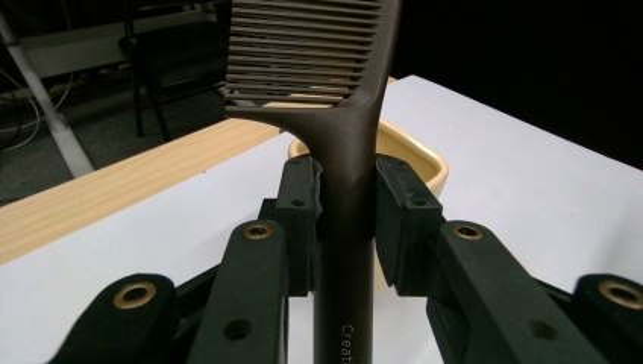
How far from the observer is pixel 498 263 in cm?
6.3

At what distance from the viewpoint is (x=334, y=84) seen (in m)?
0.10

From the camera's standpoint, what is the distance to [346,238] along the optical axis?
0.320 feet

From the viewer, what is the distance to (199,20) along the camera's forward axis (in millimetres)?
1335

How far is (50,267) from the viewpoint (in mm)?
253

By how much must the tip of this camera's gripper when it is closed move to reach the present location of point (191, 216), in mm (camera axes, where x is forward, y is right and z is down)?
(189, -129, 29)

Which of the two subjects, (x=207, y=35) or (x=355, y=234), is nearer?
(x=355, y=234)

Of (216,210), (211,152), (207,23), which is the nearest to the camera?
(216,210)

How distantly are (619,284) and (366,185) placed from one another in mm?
60

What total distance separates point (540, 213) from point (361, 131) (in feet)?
1.07

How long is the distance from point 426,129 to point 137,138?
4.474 feet

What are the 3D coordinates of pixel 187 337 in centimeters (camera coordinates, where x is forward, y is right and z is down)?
(6.3, -2.6, 3.0)

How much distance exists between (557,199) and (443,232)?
14.34 inches

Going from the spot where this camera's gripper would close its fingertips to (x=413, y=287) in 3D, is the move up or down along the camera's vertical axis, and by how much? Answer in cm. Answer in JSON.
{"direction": "down", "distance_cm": 2.5}

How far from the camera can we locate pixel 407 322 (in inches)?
9.56

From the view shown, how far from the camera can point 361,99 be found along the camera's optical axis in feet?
0.32

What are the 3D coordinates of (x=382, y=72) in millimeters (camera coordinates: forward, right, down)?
(99, 18, -33)

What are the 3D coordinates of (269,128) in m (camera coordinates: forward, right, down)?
(0.447, -0.071, -0.074)

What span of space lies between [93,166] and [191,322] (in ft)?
4.91

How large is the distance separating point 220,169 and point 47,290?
0.17 metres

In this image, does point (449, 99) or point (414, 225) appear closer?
point (414, 225)

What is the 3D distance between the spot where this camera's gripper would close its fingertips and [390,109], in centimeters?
37.9

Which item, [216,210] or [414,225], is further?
[216,210]

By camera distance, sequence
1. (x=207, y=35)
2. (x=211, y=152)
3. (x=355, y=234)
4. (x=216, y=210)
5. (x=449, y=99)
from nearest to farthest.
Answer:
(x=355, y=234) → (x=216, y=210) → (x=211, y=152) → (x=449, y=99) → (x=207, y=35)

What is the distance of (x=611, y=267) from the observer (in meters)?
0.29

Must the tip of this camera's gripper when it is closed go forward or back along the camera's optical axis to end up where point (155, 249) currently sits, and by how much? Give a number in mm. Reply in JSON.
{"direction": "forward", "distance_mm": 161}

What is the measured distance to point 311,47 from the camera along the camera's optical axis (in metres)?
0.10
